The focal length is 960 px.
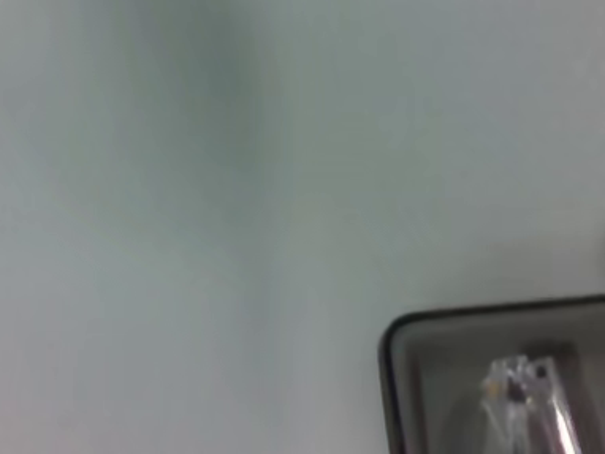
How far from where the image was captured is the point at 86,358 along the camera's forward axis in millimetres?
248

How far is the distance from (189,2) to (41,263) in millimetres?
82

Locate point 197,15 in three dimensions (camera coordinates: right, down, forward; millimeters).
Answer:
(-29, -59, 263)

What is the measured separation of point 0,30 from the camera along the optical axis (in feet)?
0.869

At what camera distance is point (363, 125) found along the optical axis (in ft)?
0.837

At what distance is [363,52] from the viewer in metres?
0.259

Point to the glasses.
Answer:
(542, 427)

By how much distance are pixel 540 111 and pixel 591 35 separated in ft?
0.081

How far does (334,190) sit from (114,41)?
0.075 meters

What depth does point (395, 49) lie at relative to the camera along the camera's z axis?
10.17 inches

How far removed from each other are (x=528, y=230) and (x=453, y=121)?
3.4cm

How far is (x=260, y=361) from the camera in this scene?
0.246m

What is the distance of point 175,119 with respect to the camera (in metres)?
0.258

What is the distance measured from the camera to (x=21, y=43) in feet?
0.866

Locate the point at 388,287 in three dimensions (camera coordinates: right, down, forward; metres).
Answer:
(0.022, 0.015, 0.247)

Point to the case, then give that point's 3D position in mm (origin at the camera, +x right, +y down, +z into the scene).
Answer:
(415, 339), at (27, 27, 236)
